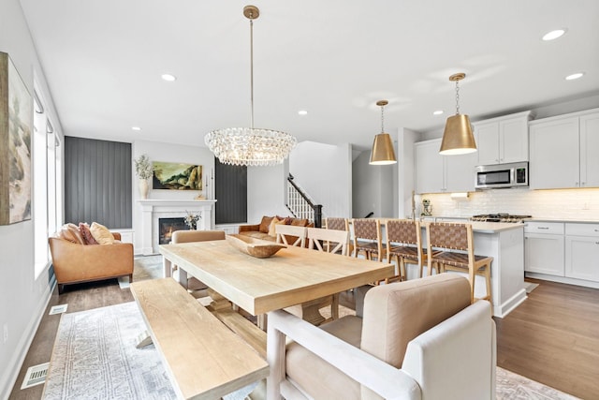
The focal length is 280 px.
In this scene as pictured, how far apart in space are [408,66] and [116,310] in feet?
13.4

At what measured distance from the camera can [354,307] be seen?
310cm

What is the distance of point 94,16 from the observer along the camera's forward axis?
220 centimetres

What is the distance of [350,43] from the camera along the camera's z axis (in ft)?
8.45

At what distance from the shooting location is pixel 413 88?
359cm

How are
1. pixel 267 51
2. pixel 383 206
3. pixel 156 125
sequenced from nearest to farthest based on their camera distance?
1. pixel 267 51
2. pixel 156 125
3. pixel 383 206

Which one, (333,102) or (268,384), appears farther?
(333,102)

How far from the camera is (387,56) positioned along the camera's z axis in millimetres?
2805

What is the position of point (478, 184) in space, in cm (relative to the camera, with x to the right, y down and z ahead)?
(303, -27, 481)

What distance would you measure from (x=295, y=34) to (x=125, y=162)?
5.71 metres

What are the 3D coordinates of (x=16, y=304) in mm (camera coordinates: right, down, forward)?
(-2083, 771, 2090)

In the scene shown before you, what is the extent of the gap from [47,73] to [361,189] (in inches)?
263

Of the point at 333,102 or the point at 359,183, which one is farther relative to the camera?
the point at 359,183

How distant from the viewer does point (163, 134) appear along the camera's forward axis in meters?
5.89

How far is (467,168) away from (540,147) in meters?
1.02

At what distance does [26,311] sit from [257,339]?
207 centimetres

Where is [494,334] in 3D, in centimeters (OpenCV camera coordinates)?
(87, 60, 126)

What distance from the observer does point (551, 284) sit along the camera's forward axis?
3.94 meters

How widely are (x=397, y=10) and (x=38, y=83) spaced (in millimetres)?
3554

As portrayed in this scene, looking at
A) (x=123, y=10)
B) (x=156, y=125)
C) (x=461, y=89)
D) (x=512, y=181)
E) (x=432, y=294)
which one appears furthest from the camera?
(x=156, y=125)

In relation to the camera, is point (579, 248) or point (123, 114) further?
point (123, 114)

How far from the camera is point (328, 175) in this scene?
7.76 meters

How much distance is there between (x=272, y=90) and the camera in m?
3.62
